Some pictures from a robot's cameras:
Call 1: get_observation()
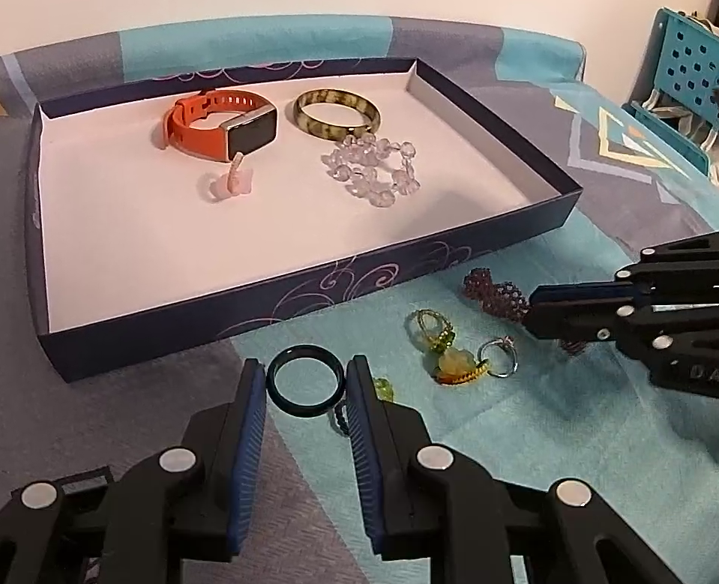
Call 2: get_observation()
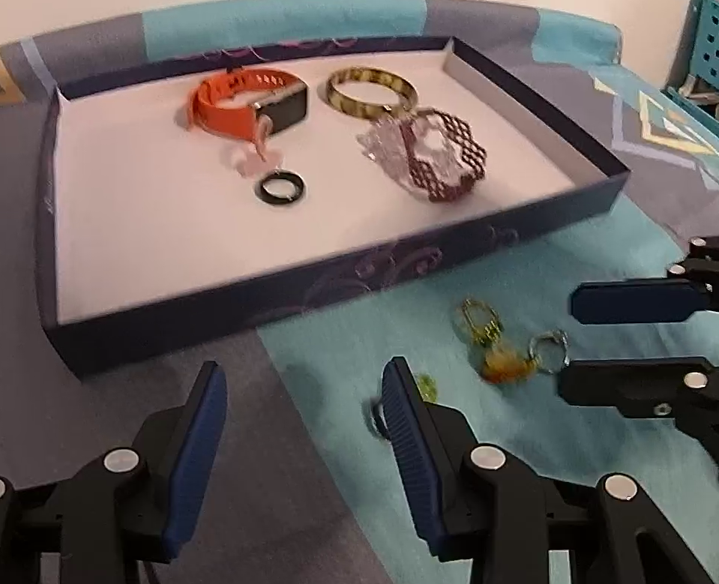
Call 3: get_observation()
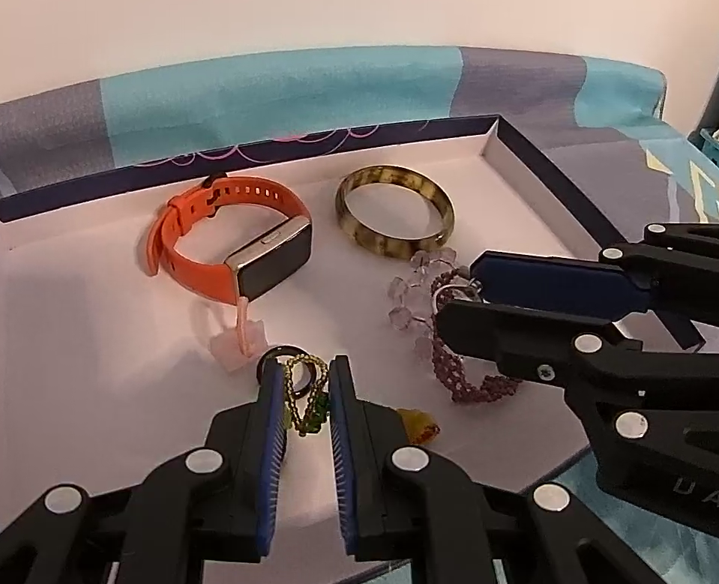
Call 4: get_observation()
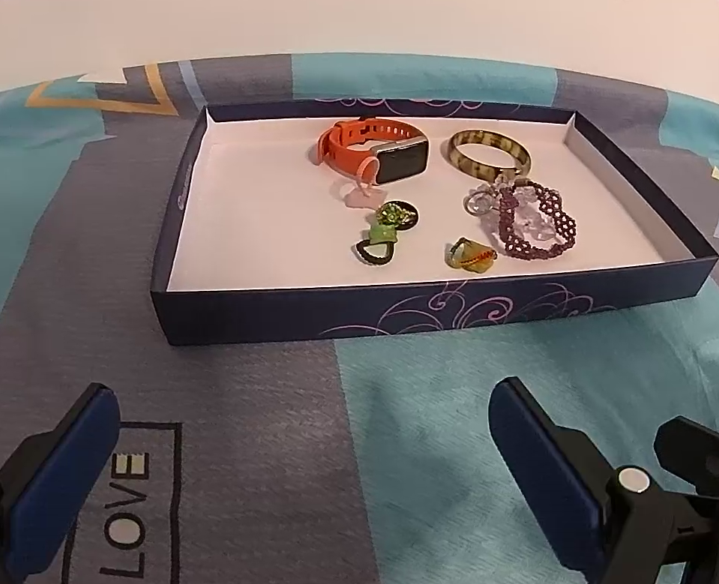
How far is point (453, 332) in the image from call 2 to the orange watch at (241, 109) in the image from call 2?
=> 15 centimetres
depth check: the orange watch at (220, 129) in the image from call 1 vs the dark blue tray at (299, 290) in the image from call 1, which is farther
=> The orange watch
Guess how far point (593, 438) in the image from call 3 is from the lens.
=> 9 centimetres
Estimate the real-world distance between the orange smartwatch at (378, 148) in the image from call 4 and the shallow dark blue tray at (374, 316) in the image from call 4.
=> 12 centimetres
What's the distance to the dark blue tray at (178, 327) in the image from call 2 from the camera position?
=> 15 centimetres
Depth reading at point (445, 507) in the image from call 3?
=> 7 centimetres
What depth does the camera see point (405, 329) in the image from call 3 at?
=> 19 centimetres
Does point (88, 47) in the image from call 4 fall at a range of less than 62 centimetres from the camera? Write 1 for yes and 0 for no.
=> 1
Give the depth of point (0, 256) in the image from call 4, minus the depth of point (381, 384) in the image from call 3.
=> 3 centimetres
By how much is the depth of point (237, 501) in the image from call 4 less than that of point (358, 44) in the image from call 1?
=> 24 centimetres
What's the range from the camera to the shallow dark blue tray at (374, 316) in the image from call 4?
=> 19 centimetres
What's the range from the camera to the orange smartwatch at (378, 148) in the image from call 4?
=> 26 centimetres
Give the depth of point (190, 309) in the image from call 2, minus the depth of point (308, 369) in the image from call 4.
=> -4 centimetres
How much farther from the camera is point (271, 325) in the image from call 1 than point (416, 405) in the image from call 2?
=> 9 centimetres
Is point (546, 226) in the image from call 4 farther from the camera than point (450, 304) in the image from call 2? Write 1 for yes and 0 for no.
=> 1
